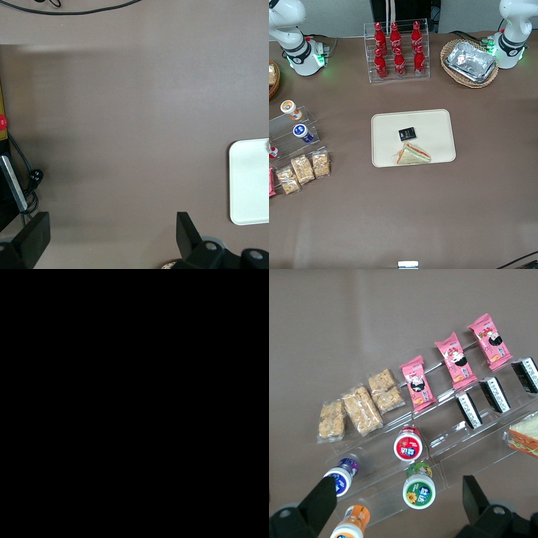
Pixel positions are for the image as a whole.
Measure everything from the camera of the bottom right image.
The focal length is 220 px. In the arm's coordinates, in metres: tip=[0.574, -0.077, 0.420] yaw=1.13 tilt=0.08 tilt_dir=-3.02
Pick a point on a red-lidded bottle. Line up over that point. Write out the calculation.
Red-lidded bottle: pixel (407, 443)
Going straight down, the gripper lands at: (418, 414)
Offset right in the image ≈ -0.018 m
Offset up in the image ≈ -0.041 m
Image right, in the arm's axes = (cos(yaw), sin(yaw)) = (cos(1.13), sin(1.13)) = (0.427, 0.904)
Image up, in the arm's axes = (-sin(yaw), cos(yaw)) = (-0.904, 0.427)
Move = offset right × image right + offset up × image up = -0.018 × (0.427, 0.904) + (-0.041) × (-0.904, 0.427) = (0.029, -0.034) m
Goal = tip + move = (0.574, -0.077) + (0.029, -0.034) = (0.603, -0.111) m
Length of the move = √(0.029² + (-0.034)²) = 0.045 m
Lined up to begin with (within 0.02 m)? 0.045 ≥ 0.02, so no
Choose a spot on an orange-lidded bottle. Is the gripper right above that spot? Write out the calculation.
Orange-lidded bottle: pixel (350, 528)
Going straight down, the gripper lands at: (418, 414)
Offset right in the image ≈ -0.117 m
Offset up in the image ≈ -0.172 m
Image right, in the arm's axes = (cos(yaw), sin(yaw)) = (cos(1.13), sin(1.13)) = (0.427, 0.904)
Image up, in the arm's axes = (-sin(yaw), cos(yaw)) = (-0.904, 0.427)
Move = offset right × image right + offset up × image up = -0.117 × (0.427, 0.904) + (-0.172) × (-0.904, 0.427) = (0.106, -0.179) m
Goal = tip + move = (0.574, -0.077) + (0.106, -0.179) = (0.680, -0.256) m
Length of the move = √(0.106² + (-0.179)²) = 0.208 m
Lined up (within 0.02 m)? 0.208 ≥ 0.02, so no
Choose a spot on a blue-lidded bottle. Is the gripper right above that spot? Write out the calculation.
Blue-lidded bottle: pixel (339, 479)
Going straight down, the gripper lands at: (418, 414)
Offset right in the image ≈ -0.154 m
Offset up in the image ≈ -0.109 m
Image right, in the arm's axes = (cos(yaw), sin(yaw)) = (cos(1.13), sin(1.13)) = (0.427, 0.904)
Image up, in the arm's axes = (-sin(yaw), cos(yaw)) = (-0.904, 0.427)
Move = offset right × image right + offset up × image up = -0.154 × (0.427, 0.904) + (-0.109) × (-0.904, 0.427) = (0.033, -0.186) m
Goal = tip + move = (0.574, -0.077) + (0.033, -0.186) = (0.607, -0.263) m
Length of the move = √(0.033² + (-0.186)²) = 0.189 m
Lined up (within 0.02 m)? 0.189 ≥ 0.02, so no
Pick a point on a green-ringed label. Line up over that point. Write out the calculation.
Green-ringed label: pixel (419, 490)
Going straight down, the gripper lands at: (418, 414)
Offset right in the image ≈ 0.005 m
Offset up in the image ≈ -0.104 m
Image right, in the arm's axes = (cos(yaw), sin(yaw)) = (cos(1.13), sin(1.13)) = (0.427, 0.904)
Image up, in the arm's axes = (-sin(yaw), cos(yaw)) = (-0.904, 0.427)
Move = offset right × image right + offset up × image up = 0.005 × (0.427, 0.904) + (-0.104) × (-0.904, 0.427) = (0.096, -0.040) m
Goal = tip + move = (0.574, -0.077) + (0.096, -0.040) = (0.670, -0.117) m
Length of the move = √(0.096² + (-0.040)²) = 0.104 m
Lined up to begin with (within 0.02 m)? 0.104 ≥ 0.02, so no
